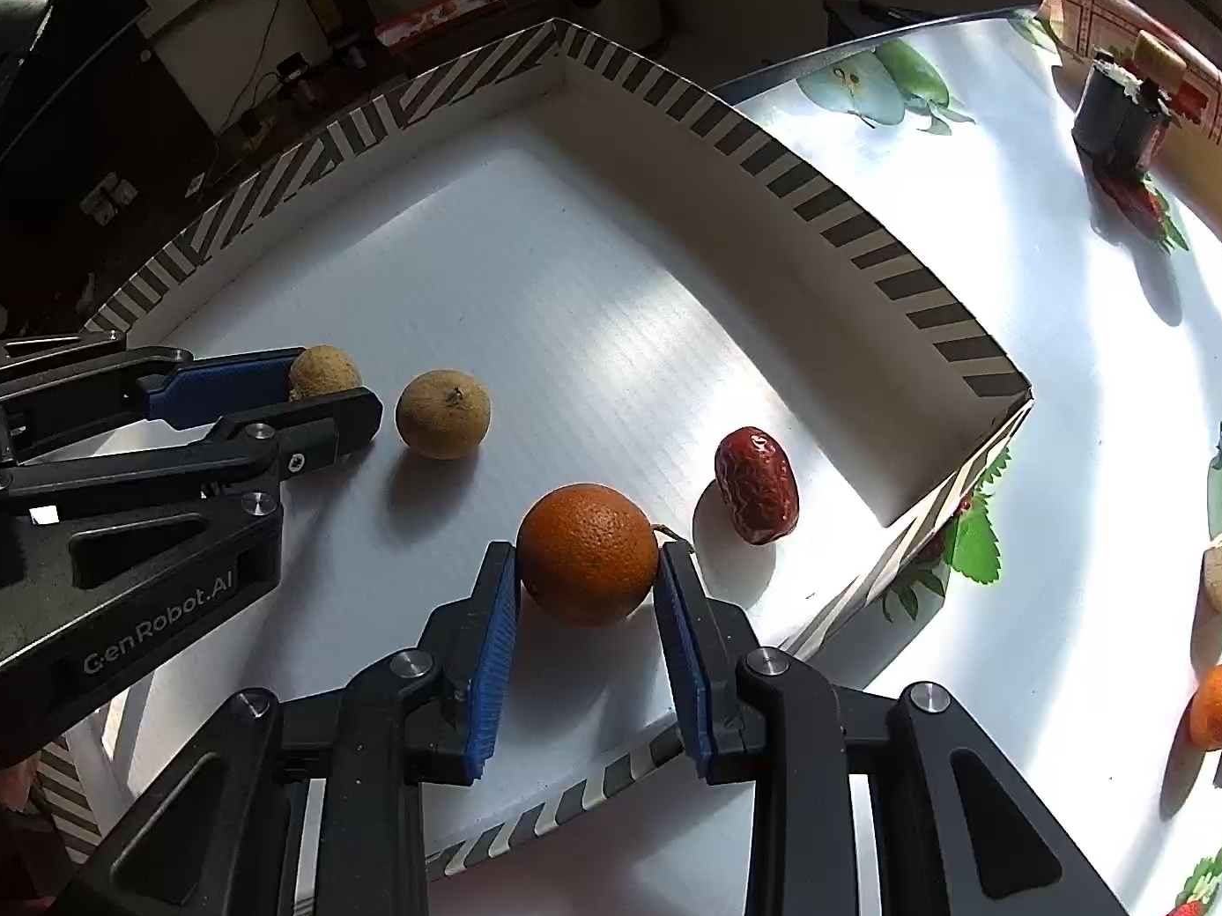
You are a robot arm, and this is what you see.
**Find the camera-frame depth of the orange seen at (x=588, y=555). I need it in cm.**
10.8 cm

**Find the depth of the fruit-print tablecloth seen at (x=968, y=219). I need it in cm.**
16.7 cm

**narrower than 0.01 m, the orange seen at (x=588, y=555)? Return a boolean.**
false

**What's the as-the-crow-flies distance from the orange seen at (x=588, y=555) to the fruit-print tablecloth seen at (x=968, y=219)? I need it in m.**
0.199 m

